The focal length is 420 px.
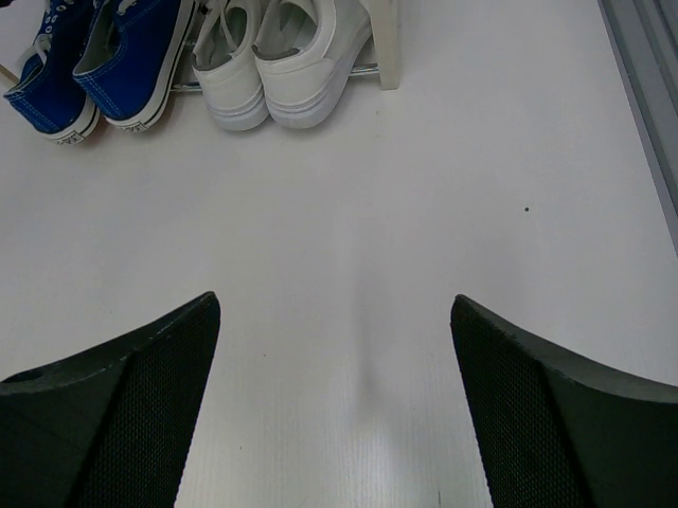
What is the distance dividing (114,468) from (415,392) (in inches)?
11.08

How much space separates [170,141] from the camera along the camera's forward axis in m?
0.45

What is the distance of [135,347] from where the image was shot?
0.308 feet

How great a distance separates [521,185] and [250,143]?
270mm

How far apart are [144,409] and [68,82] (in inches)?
17.88

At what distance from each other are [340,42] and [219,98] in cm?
12.2

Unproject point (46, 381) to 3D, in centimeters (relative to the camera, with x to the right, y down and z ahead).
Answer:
(-5.1, 2.2, 7.1)

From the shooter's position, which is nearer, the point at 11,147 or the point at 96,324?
the point at 96,324

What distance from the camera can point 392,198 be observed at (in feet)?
1.27

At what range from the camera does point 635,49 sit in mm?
406

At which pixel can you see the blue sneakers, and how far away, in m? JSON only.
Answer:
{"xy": [106, 53], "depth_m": 0.413}

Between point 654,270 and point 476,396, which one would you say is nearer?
point 476,396

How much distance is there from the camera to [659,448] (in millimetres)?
54

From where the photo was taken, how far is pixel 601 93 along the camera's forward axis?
15.38 inches

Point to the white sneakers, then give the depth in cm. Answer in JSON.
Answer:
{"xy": [281, 53], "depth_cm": 34.6}

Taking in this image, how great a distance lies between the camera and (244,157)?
42.9cm

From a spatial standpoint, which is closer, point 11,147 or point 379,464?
point 379,464

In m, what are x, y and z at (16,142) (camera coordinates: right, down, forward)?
(-0.384, -0.132, 0.486)

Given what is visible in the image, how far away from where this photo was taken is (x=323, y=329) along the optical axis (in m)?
0.36
